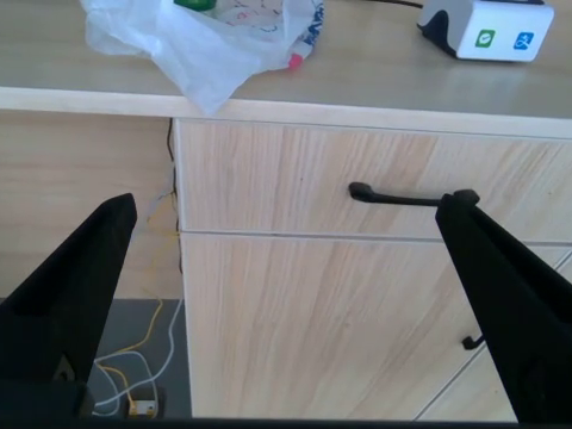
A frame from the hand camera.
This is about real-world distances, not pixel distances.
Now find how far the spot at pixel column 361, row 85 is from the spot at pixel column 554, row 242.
The segment joining the spot at pixel column 554, row 242 and the spot at pixel column 361, row 85 has a length of 29.1 centimeters.
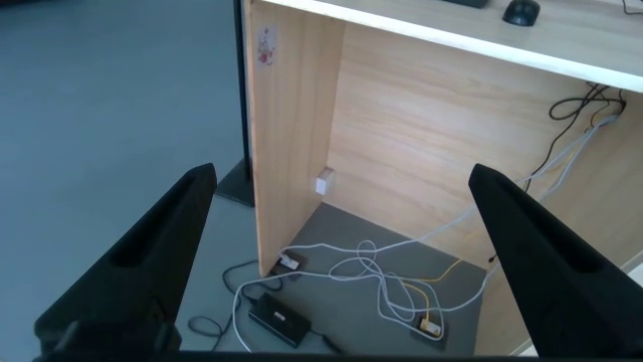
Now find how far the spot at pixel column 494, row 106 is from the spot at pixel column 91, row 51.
The segment joining the spot at pixel column 91, row 51 and the spot at pixel column 494, row 106 has a length of 260.8 centimeters.
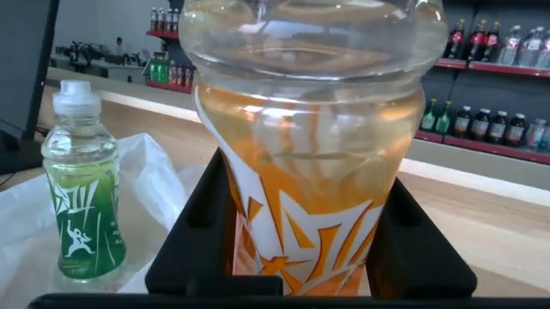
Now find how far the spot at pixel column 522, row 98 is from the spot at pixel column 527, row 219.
The segment joining the spot at pixel column 527, row 219 and the spot at pixel column 522, row 98 has a length of 160.4 centimeters.
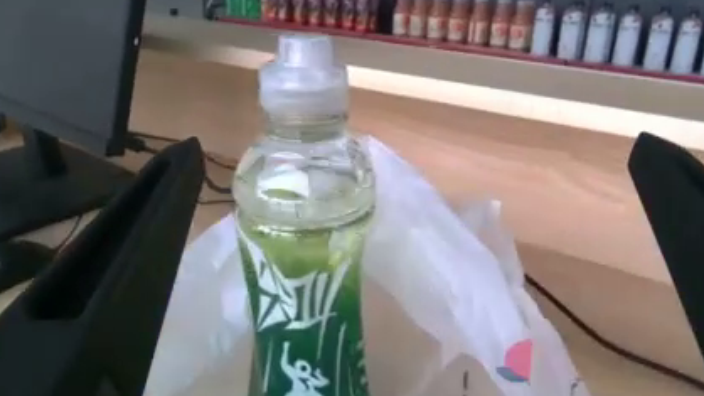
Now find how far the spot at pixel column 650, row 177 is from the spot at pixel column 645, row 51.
The segment joining the spot at pixel column 645, row 51 and the spot at pixel column 650, row 177 has a length of 173.5 centimeters.
